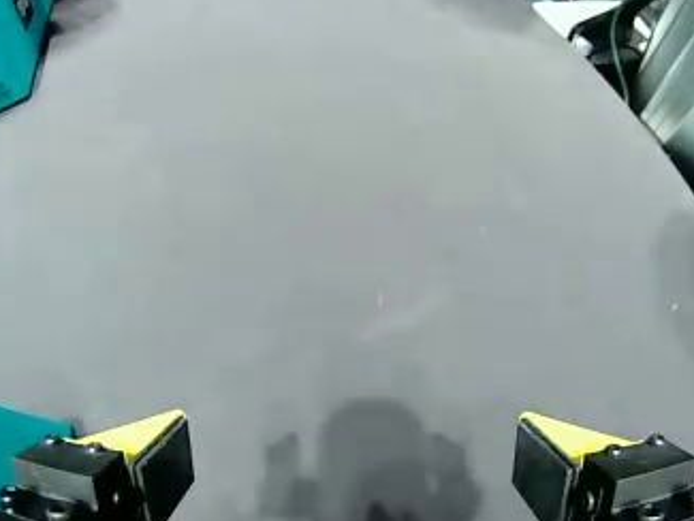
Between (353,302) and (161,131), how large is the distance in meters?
0.23

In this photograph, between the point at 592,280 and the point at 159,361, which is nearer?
the point at 159,361

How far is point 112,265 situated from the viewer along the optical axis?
1.046 feet

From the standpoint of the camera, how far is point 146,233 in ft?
1.09

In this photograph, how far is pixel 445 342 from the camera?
30.4 cm

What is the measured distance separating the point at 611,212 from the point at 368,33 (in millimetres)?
308

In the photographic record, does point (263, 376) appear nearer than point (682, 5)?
Yes

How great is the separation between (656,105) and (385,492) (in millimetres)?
779

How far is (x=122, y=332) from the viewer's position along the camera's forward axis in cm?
29.7

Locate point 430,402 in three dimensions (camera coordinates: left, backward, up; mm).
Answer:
(-54, -286, -94)

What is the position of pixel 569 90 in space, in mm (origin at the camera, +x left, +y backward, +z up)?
(-238, -423, 185)

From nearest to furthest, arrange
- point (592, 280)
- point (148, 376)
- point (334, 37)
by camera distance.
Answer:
1. point (148, 376)
2. point (592, 280)
3. point (334, 37)

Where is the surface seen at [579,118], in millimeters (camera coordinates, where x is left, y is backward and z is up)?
(-238, -406, 148)

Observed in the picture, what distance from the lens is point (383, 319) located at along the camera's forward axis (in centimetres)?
31.0

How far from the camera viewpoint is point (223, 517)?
24.8 cm

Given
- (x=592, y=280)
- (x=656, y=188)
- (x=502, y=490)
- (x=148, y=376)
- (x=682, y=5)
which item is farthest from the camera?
(x=682, y=5)

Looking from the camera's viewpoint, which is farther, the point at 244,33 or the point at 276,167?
the point at 244,33

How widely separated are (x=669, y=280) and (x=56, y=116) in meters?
0.62

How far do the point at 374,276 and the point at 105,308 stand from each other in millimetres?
204

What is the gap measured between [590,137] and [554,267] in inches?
6.49

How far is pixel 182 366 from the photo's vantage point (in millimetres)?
290

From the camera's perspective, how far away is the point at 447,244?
0.34 m

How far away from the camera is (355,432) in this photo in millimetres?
276
